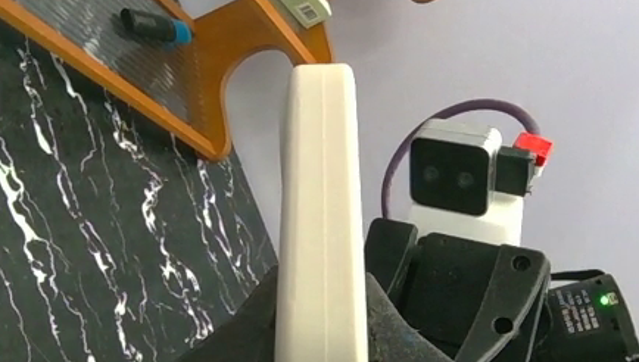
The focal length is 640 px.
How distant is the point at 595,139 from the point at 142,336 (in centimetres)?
54.1

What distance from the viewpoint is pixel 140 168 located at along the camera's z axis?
590 millimetres

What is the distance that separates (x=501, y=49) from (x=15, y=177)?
0.545 m

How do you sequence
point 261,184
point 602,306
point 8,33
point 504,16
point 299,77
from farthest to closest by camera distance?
1. point 261,184
2. point 504,16
3. point 8,33
4. point 602,306
5. point 299,77

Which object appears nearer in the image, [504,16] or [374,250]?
[374,250]

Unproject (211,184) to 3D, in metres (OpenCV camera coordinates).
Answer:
(-0.120, 0.005, 0.714)

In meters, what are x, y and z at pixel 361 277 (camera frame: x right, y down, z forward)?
(0.006, 0.014, 0.089)

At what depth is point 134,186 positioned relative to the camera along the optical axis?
0.568 m

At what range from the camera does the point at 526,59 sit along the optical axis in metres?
0.742

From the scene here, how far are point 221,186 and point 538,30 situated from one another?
0.406 m

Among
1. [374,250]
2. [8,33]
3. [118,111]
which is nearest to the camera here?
[374,250]

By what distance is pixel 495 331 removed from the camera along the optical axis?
258mm

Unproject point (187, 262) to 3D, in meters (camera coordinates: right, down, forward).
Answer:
(-0.124, 0.078, 0.604)

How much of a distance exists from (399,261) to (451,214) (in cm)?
4.8

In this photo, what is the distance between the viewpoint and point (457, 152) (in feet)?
1.014

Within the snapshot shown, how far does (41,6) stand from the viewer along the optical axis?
1.696 ft

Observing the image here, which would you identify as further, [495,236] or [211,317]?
[211,317]

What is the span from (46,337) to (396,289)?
0.248 meters

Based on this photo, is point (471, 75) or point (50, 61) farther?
point (471, 75)

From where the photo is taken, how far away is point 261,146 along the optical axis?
84.1cm

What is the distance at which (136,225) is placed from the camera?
54.9 cm

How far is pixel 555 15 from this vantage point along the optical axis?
2.388 feet

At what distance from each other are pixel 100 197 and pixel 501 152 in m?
0.336
